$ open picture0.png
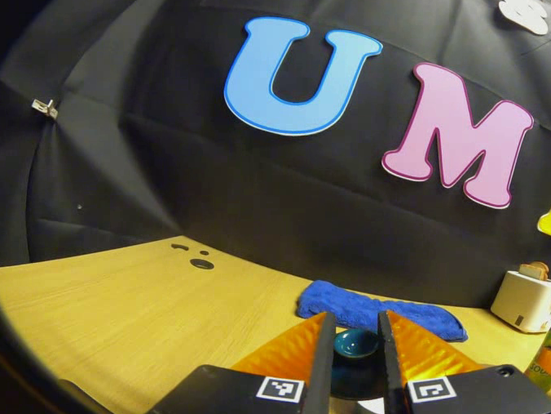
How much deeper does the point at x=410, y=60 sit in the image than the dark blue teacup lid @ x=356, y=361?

35.9 cm

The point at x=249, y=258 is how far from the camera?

63.1 cm

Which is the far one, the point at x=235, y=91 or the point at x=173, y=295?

the point at x=235, y=91

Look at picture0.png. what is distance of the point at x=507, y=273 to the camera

45.4 cm

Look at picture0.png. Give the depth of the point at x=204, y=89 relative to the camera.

55.7 cm

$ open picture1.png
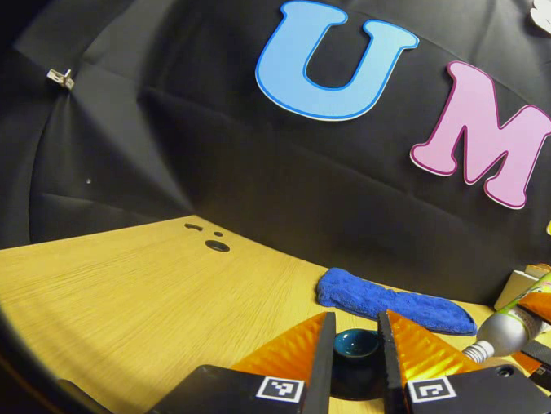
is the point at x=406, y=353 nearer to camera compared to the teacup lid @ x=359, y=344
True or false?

true

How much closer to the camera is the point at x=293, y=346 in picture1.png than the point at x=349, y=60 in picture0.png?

38.2 cm

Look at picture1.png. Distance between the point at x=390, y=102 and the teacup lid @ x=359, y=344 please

52.8 cm

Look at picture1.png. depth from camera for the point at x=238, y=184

60.1 cm

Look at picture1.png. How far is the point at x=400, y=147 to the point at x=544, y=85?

51.8 cm

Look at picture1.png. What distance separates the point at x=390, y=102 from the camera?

47.1 cm

